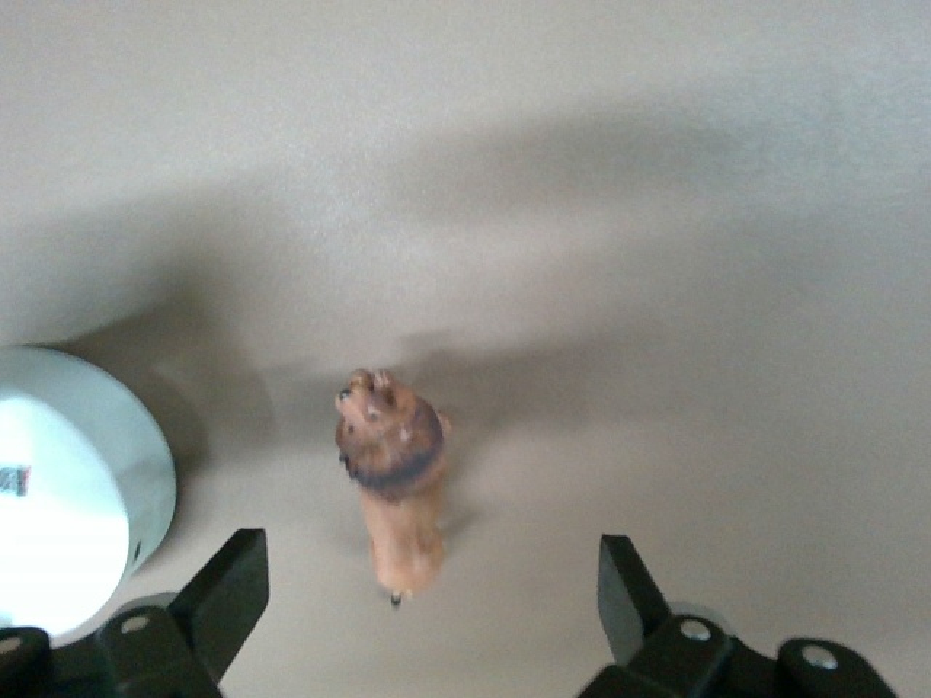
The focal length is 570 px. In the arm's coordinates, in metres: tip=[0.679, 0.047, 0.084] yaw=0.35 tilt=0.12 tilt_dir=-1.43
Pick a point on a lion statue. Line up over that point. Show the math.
Lion statue: at (390, 496)
Going straight down, the gripper lands at: (445, 495)
Error right in the image: about -0.016 m
Error up in the image: about 0.012 m
Image right, in the arm's axes = (cos(yaw), sin(yaw)) = (cos(0.35), sin(0.35)) = (0.939, 0.343)
Image up, in the arm's axes = (-sin(yaw), cos(yaw)) = (-0.343, 0.939)
Move = error right * image right + error up * image up = -0.016 * (0.939, 0.343) + 0.012 * (-0.343, 0.939) = (-0.019, 0.006) m
New position = tip + move = (0.679, 0.047) + (-0.019, 0.006) = (0.660, 0.053) m
Distance to move = sqrt((-0.019)^2 + 0.006^2) = 0.01992 m
Lined up before the move (within 0.02 m)? 0.01992 < 0.02, so yes
